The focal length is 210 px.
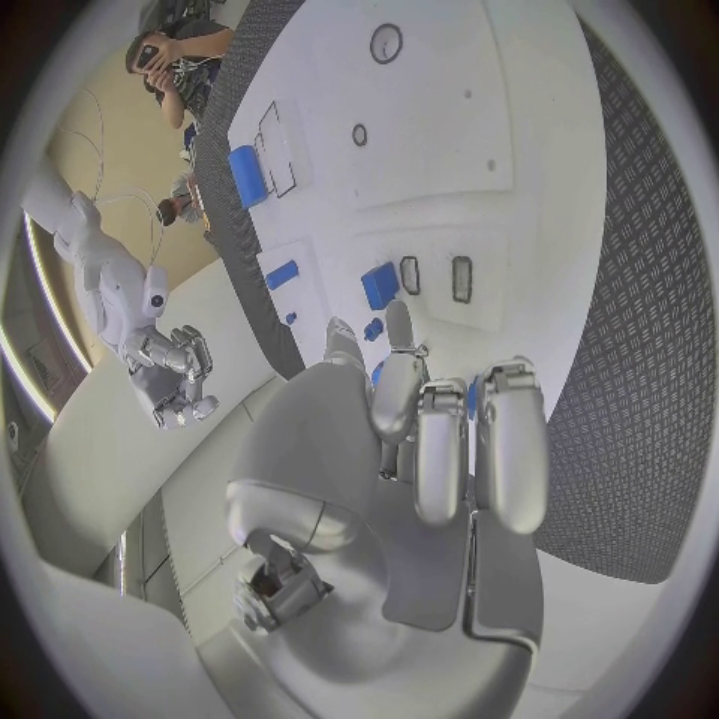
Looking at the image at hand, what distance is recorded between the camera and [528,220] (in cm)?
7.4

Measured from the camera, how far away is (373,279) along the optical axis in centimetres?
13.3

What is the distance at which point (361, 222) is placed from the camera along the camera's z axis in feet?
0.46

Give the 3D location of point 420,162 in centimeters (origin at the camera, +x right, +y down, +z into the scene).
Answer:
(3.2, -9.1, 9.4)

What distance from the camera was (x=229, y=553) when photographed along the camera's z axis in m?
0.69

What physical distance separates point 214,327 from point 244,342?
214 millimetres

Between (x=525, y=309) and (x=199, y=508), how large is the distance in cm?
143.1

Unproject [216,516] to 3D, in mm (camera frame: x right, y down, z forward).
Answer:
(-778, 655, 809)

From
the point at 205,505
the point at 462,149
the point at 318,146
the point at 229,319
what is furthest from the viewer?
the point at 229,319

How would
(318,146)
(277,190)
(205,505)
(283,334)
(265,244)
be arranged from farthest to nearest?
1. (205,505)
2. (283,334)
3. (265,244)
4. (277,190)
5. (318,146)

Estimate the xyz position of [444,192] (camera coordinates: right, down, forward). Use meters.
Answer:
(0.045, -0.075, 0.095)

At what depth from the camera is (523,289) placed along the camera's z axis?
3.59 inches

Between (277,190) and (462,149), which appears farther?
(277,190)

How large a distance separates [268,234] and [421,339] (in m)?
0.22

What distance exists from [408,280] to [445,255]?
32mm

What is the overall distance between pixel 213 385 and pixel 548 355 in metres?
1.48

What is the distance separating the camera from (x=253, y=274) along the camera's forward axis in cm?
33.4

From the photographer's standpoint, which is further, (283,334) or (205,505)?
(205,505)

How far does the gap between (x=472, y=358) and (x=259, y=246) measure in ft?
1.00

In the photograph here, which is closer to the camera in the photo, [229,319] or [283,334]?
[283,334]

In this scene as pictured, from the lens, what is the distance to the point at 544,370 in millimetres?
100

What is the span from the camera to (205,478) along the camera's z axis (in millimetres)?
954

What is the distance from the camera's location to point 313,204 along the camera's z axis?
163 mm
